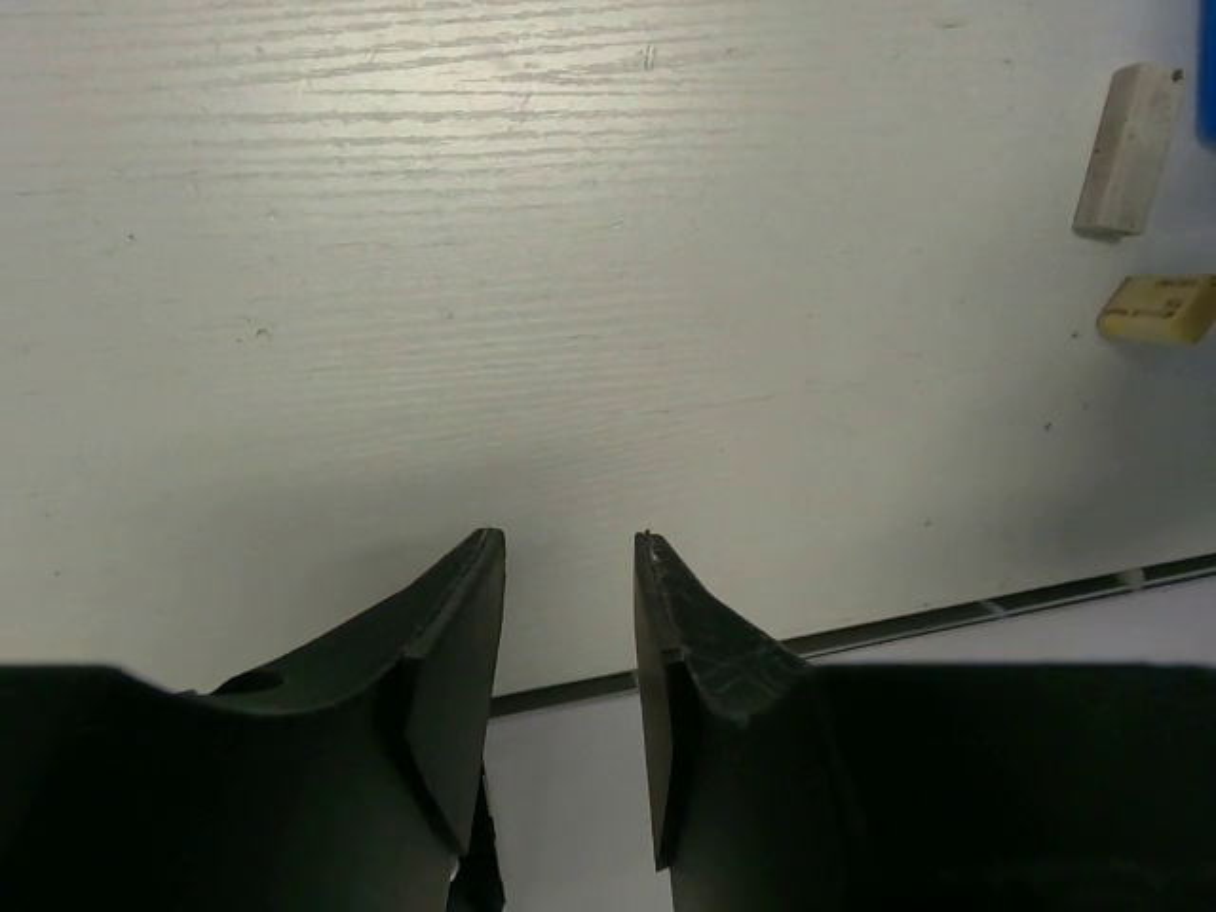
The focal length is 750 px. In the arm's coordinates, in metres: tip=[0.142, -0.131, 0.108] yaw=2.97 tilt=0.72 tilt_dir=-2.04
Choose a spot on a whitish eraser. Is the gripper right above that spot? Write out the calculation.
Whitish eraser: pixel (1146, 90)
Spot straight below the gripper: (505, 454)
Error right in the picture ≈ 0.216 m
Error up in the picture ≈ 0.119 m
Picture right, in the arm's axes = (cos(yaw), sin(yaw)) = (cos(2.97), sin(2.97)) = (-0.985, 0.171)
Picture up, in the arm's axes = (-sin(yaw), cos(yaw)) = (-0.171, -0.985)
Move = error right × picture right + error up × picture up = 0.216 × (-0.985, 0.171) + 0.119 × (-0.171, -0.985) = (-0.233, -0.080) m
Goal = tip + move = (0.142, -0.131) + (-0.233, -0.080) = (-0.091, -0.211) m
Length of the move = √((-0.233)² + (-0.080)²) = 0.246 m
Lined up (within 0.02 m)? 0.246 ≥ 0.02, so no
